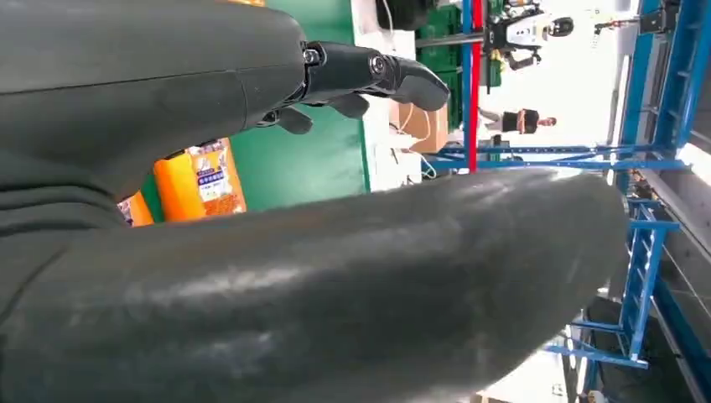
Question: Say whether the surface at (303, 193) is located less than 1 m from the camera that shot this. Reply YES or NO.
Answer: YES

